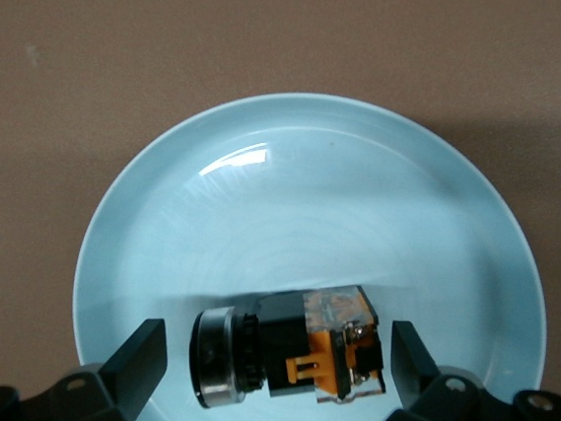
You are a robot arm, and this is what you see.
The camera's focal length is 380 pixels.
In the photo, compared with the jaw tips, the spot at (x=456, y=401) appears lower.
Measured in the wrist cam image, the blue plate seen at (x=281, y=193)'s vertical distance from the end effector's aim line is 2.5 inches up.
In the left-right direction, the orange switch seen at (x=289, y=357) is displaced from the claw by 0.2 inches right.
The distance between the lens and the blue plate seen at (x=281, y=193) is 6.1 inches.
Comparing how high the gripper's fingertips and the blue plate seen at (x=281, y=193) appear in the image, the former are lower.
